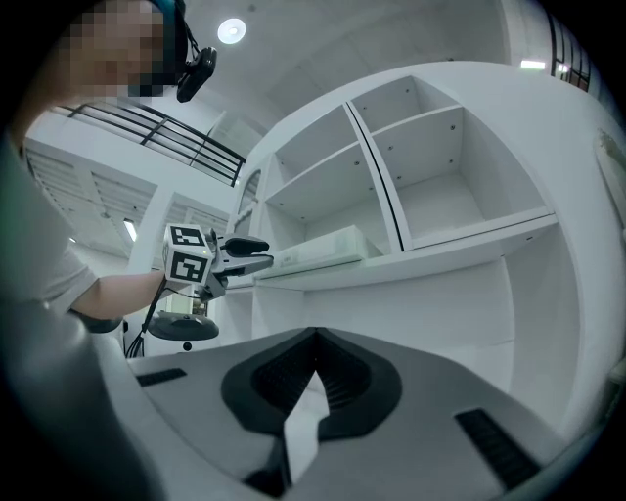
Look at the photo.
The photo places the box @ (328, 245) at a depth of twenty-eight centimetres.
distance from the box @ (328, 245) to the point at (190, 339) is roughly one hundred three centimetres
The range from the camera to the shelf @ (441, 257) is twenty centimetres.
The segment joining the point at (211, 329) and the shelf @ (441, 257) has a length of one hundred twenty-two centimetres.
The distance between the lens and the point at (237, 226) is sixty-four centimetres.
Measured point to point, the point at (405, 204) and the point at (237, 226) are seventy centimetres apart.
The point at (211, 329) sits eighty-two centimetres from the camera.
